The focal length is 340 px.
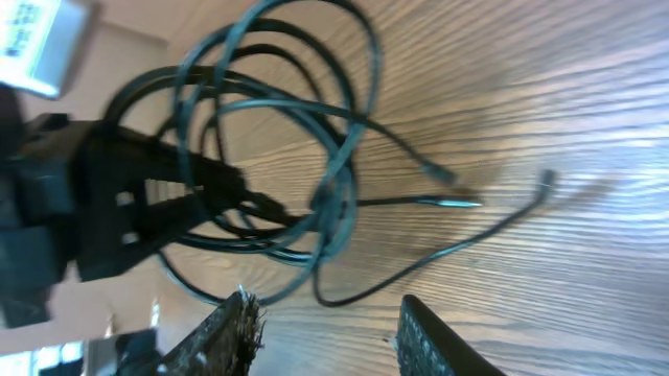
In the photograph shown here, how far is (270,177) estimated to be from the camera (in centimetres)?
47.4

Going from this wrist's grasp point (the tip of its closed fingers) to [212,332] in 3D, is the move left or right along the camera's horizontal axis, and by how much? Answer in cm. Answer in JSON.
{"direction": "left", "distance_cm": 2.4}

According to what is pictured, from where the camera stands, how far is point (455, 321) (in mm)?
259

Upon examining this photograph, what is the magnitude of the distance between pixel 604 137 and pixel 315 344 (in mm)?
333

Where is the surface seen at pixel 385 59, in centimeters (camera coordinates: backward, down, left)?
(-32.3, -12.2, -5.1)

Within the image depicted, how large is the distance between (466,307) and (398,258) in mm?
70

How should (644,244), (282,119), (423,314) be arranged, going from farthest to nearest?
(282,119)
(644,244)
(423,314)

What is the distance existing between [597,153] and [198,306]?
67.2cm

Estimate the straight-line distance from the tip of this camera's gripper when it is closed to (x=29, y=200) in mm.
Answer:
115

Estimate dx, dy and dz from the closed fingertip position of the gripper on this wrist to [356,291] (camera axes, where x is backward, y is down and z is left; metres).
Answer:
(-0.244, 0.071, -0.026)

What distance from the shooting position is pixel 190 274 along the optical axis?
0.698 meters

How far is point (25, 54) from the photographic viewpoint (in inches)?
4.68

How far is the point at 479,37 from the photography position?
0.254 m

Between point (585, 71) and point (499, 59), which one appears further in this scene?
point (499, 59)

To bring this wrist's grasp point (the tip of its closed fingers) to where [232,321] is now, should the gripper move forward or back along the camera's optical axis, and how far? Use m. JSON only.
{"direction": "back", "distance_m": 0.019}

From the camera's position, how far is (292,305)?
0.422 m

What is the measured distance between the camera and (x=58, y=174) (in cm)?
12.2

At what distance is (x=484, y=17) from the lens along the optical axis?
9.89 inches

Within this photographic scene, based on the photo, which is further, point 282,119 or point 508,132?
point 282,119

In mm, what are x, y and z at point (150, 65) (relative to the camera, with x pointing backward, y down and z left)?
(-911, -328, 491)

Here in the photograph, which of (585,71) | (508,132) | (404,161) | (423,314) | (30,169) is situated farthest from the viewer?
(404,161)

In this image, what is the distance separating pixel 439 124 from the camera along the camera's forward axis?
27.6 centimetres

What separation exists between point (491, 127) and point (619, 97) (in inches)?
2.84

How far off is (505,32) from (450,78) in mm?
48

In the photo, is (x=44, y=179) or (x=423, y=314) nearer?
(x=423, y=314)

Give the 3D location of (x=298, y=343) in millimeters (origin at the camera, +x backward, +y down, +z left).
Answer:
(-410, 190, 40)

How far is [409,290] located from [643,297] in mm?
153
